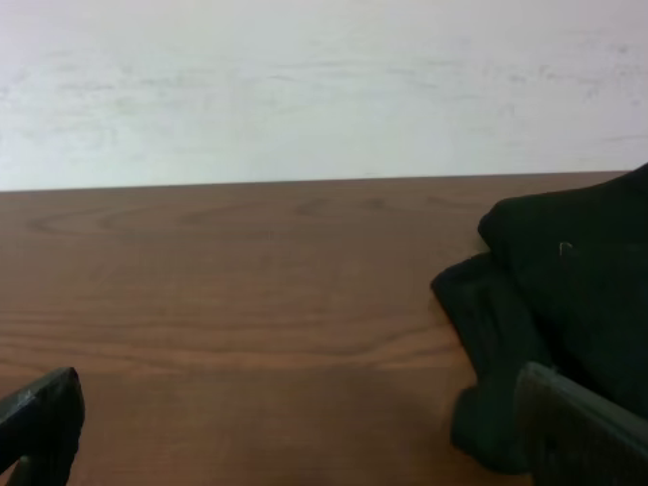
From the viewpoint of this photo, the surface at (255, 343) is 34 cm away.
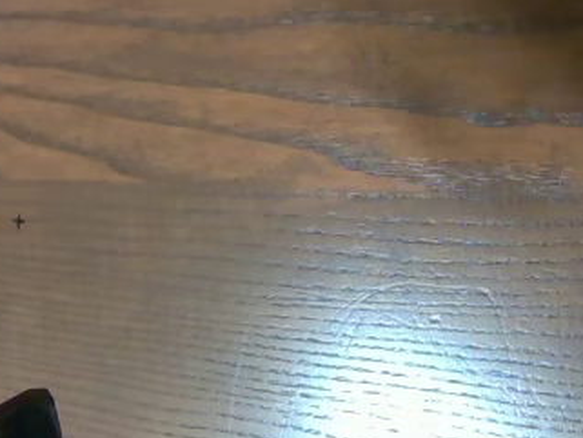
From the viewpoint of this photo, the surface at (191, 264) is 21 cm away.
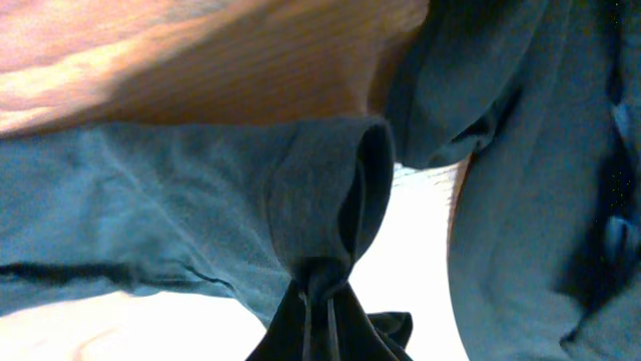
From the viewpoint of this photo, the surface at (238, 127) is 17 cm away.
